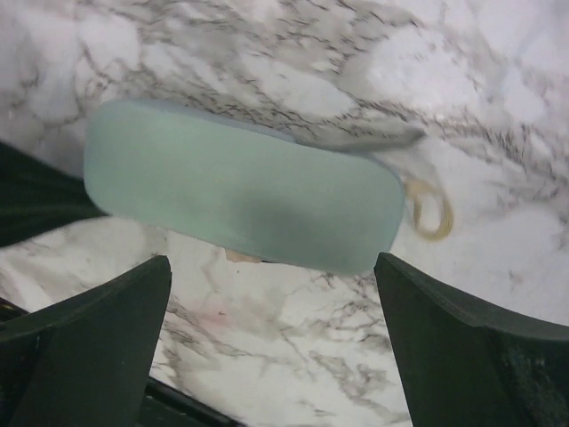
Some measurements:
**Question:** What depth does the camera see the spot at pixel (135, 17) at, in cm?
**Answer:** 21.6

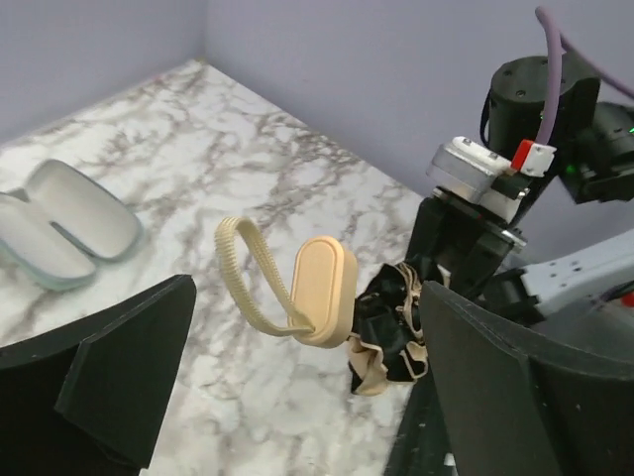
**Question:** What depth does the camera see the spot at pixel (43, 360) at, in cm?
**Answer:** 7.1

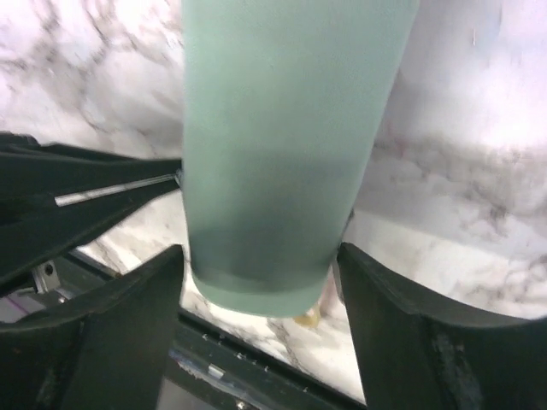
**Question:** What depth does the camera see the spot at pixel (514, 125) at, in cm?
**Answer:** 12.3

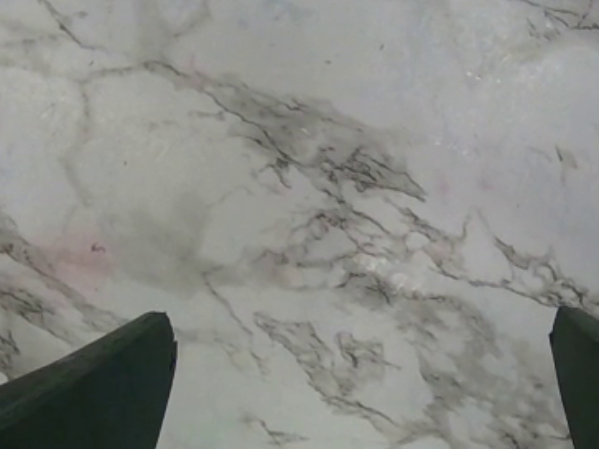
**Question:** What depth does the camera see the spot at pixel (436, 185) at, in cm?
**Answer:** 29.4

